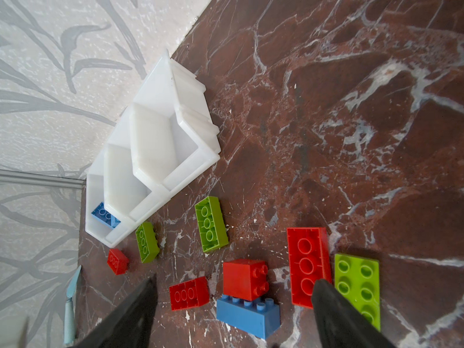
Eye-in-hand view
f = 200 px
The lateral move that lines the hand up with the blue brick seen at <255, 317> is 1.0 in to the right.
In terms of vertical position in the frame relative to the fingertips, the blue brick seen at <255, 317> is further down.
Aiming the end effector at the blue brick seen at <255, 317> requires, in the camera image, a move down.
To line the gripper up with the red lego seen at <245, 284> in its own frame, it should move 0.7 in to the right and 3.9 in down.
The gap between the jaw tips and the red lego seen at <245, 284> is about 4.9 in.
